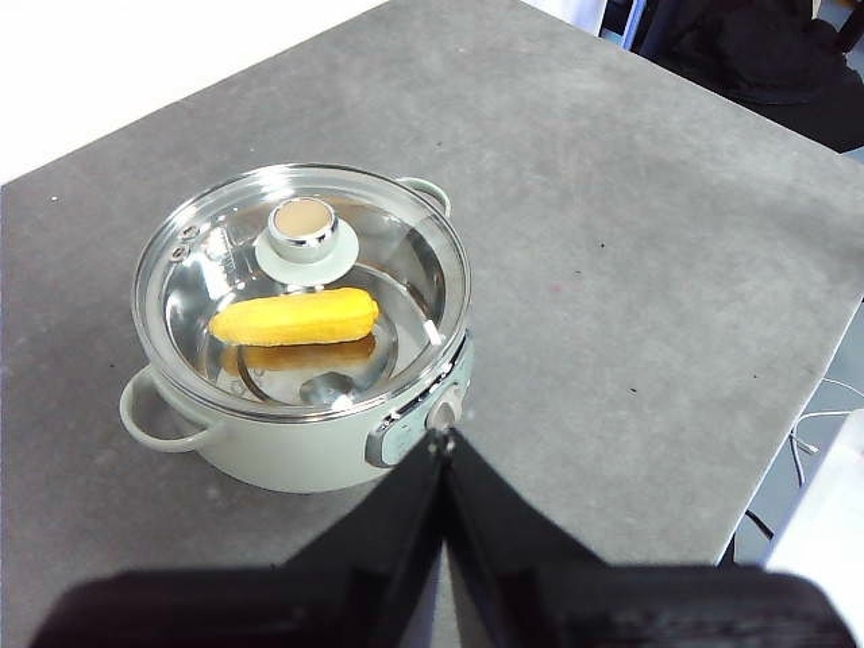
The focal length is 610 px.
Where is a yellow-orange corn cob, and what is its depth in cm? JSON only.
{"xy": [294, 317], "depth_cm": 47.8}
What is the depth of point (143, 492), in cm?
48.7
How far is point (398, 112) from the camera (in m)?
0.80
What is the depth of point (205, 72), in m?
0.80
